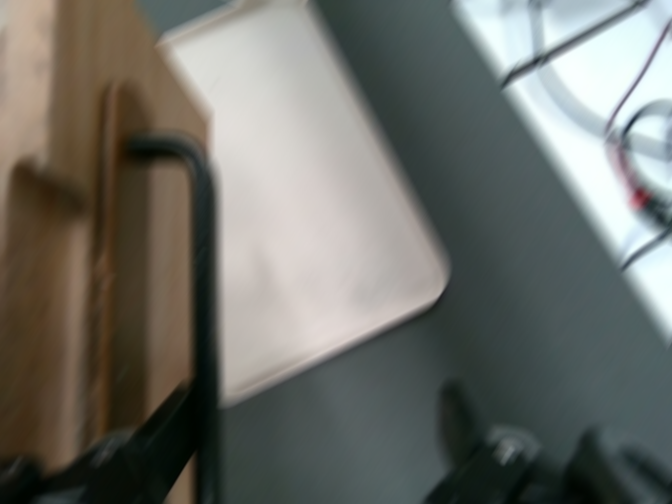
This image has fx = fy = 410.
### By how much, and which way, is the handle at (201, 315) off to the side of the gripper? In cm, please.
left by 3.8

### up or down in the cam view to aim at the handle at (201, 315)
up

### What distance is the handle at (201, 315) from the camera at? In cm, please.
13.8

